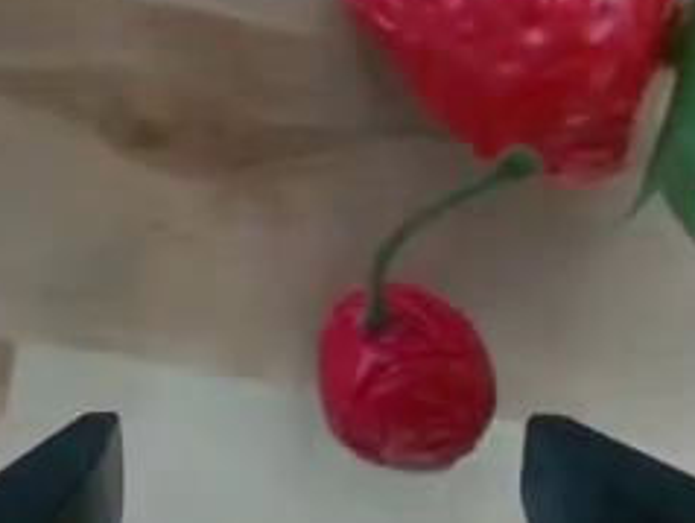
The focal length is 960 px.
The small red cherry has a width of 2.1 cm.
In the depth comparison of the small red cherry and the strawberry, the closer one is the strawberry.
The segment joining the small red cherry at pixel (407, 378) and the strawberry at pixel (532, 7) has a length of 4.4 cm.
